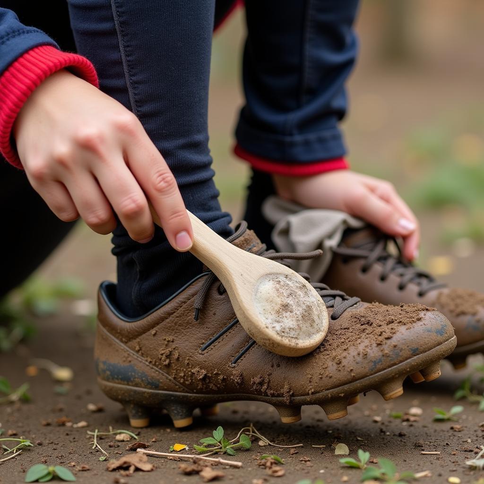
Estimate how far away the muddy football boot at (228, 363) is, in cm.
136.0
